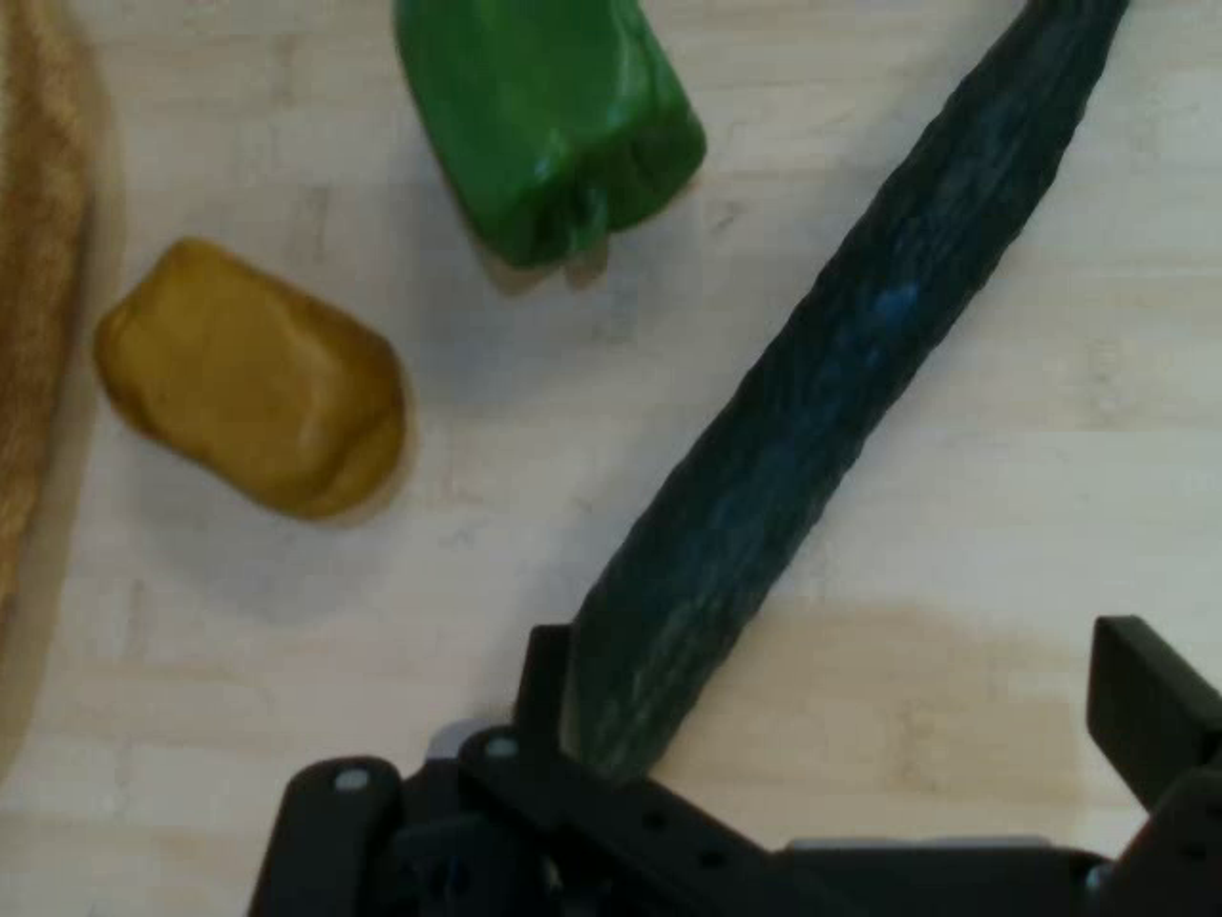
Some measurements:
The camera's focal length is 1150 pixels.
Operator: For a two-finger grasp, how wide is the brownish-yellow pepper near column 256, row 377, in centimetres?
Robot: 5.5 cm.
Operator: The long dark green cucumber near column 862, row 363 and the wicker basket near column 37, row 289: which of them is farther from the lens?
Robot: The wicker basket.
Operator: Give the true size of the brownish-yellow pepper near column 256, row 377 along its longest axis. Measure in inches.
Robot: 3.4 in.
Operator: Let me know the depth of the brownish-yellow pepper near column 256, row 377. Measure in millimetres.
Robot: 307 mm.
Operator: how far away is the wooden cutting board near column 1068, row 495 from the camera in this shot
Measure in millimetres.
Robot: 314 mm.
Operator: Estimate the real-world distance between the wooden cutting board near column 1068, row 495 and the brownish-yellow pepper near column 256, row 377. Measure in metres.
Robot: 0.220 m.
